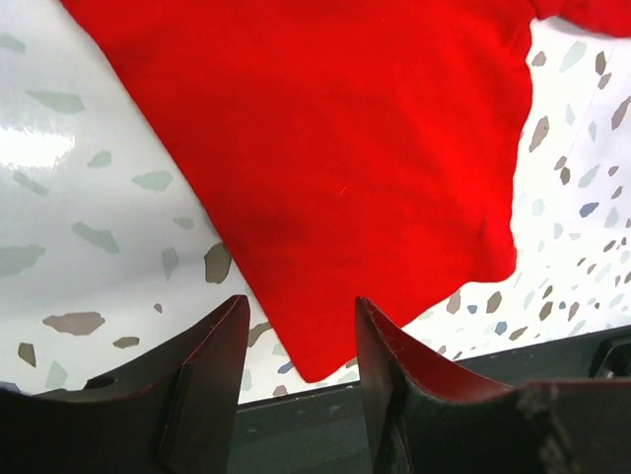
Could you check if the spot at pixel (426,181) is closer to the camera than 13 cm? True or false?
false

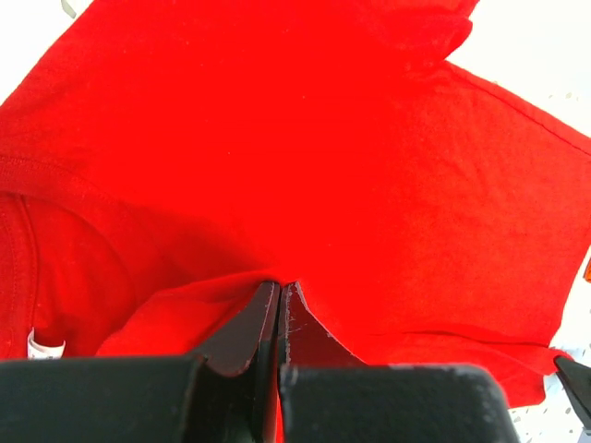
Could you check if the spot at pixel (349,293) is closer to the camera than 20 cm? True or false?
false

